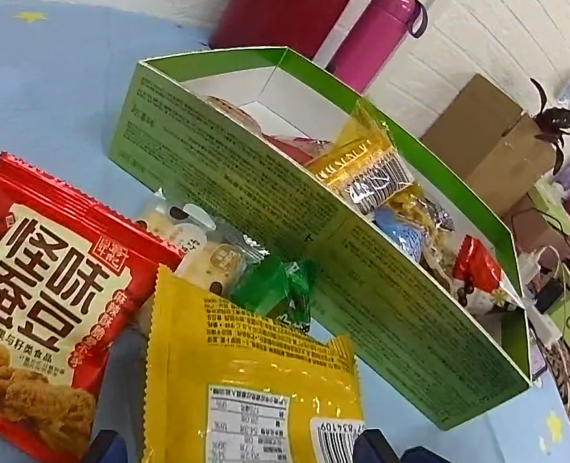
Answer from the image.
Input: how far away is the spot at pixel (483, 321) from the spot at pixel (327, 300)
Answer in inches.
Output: About 5.7 inches, straight-line.
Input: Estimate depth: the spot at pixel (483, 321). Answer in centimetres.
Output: It's 27.3 centimetres away.
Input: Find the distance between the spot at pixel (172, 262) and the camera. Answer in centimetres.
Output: Roughly 15.6 centimetres.
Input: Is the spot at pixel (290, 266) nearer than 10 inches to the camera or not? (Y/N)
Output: Y.
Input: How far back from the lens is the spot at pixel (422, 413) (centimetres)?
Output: About 21.9 centimetres from the camera.
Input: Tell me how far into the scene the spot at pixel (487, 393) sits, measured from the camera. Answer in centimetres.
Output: 19.2 centimetres or so.
